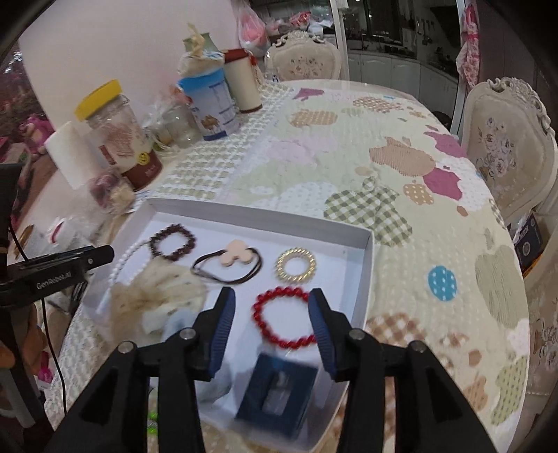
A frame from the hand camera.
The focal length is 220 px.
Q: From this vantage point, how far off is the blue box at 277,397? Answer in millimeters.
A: Approx. 130 millimeters.
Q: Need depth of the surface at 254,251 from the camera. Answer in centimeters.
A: Approx. 23.7 centimeters.
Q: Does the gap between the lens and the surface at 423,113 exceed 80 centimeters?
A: No.
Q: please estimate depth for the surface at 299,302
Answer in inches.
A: Approx. 7.8 inches.
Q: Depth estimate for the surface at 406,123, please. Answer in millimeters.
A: Approx. 367 millimeters.
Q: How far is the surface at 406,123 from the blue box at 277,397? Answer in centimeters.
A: Approx. 55.4 centimeters.
